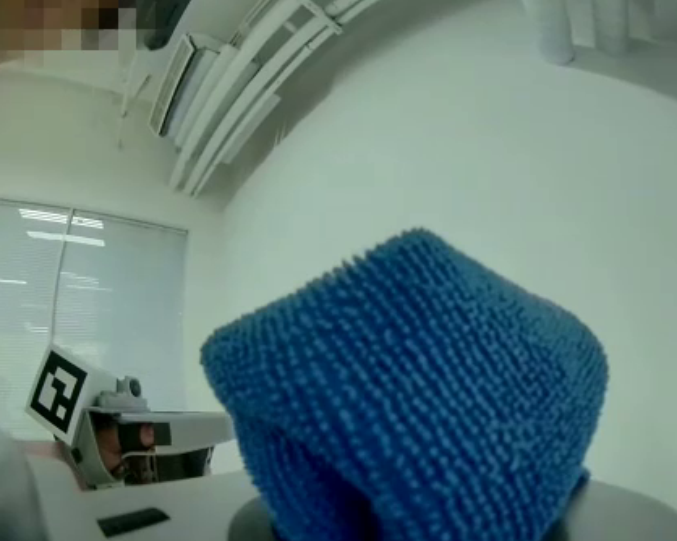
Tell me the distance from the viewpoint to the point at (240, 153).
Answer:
I'd say 96.1 in.
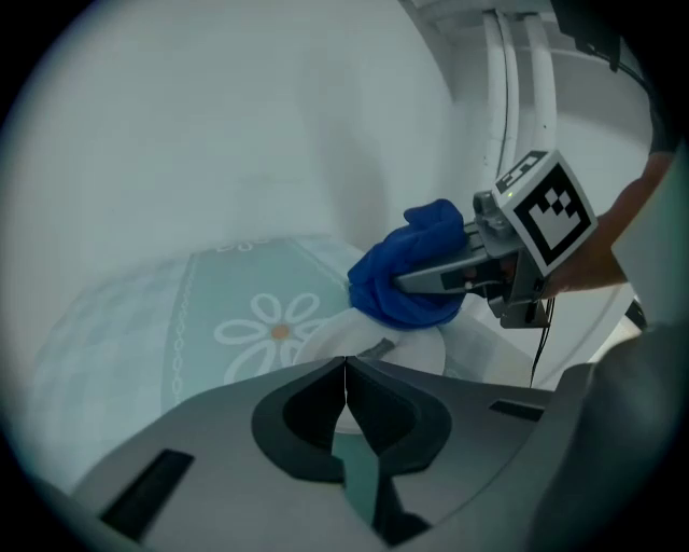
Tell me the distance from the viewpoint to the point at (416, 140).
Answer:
I'd say 21.6 in.
